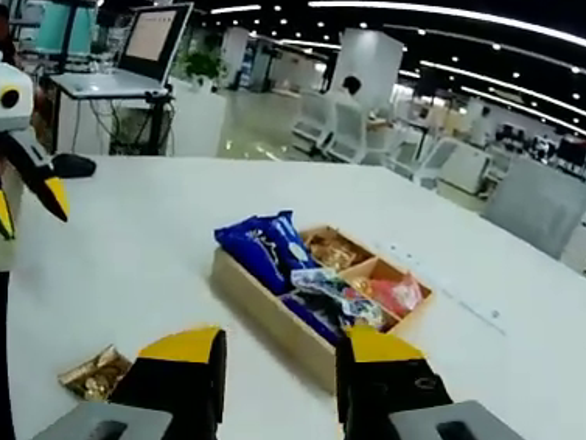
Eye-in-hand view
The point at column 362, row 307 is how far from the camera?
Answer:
about 30.1 cm
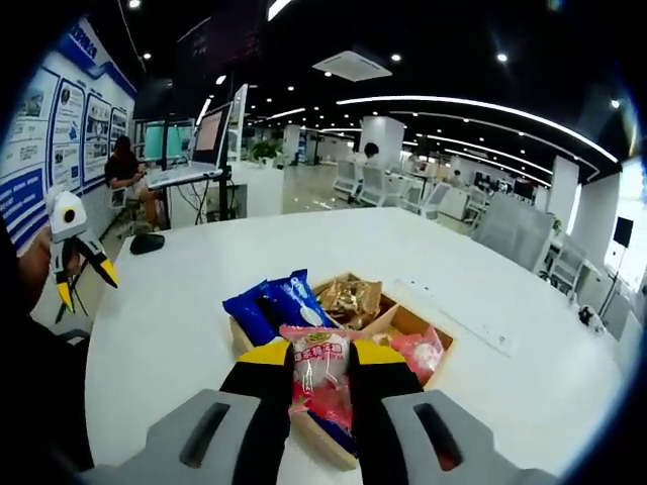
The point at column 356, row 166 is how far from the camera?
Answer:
about 290.3 cm
